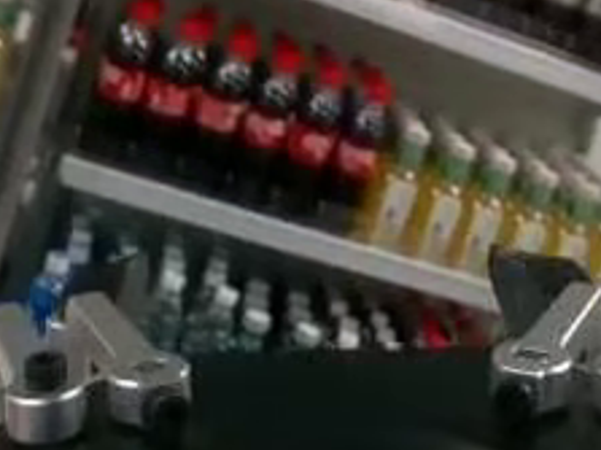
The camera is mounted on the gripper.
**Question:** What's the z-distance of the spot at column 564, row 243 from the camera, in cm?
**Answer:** 137.4

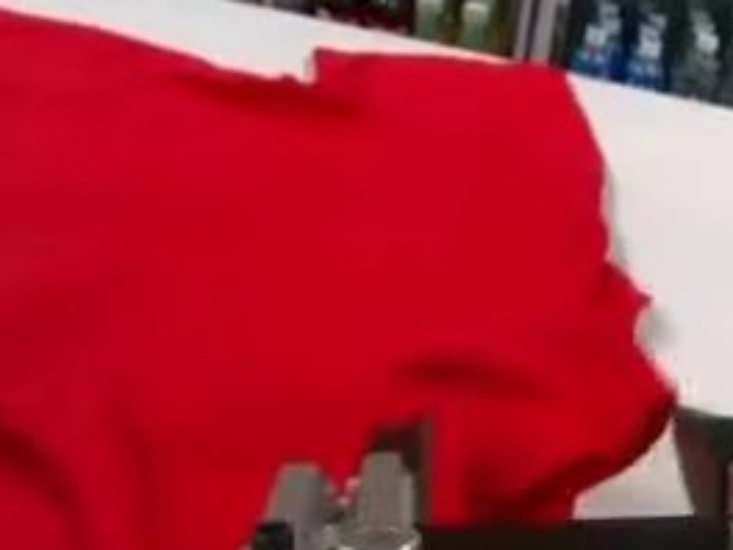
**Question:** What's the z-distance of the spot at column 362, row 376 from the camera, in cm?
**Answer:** 31.1

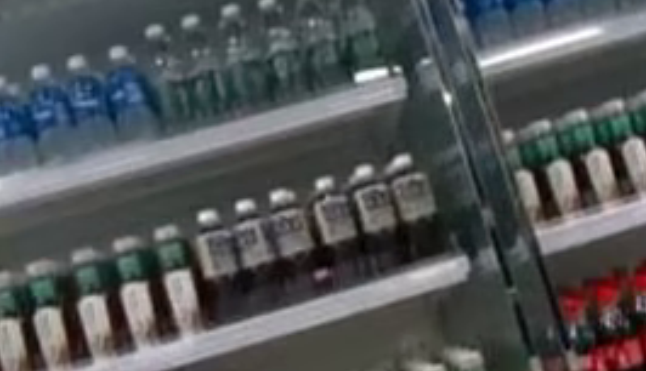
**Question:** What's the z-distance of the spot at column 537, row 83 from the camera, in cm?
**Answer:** 159.5

